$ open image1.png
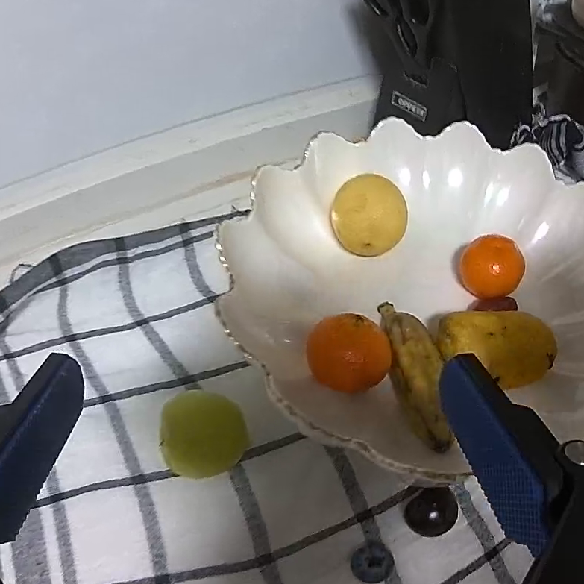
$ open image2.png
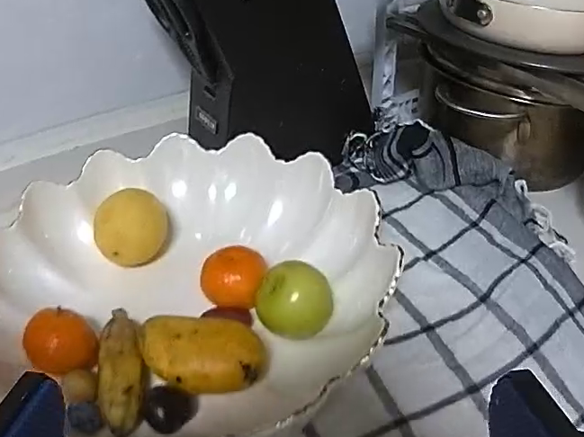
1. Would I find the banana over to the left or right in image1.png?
Right
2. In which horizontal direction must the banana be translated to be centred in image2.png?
Right
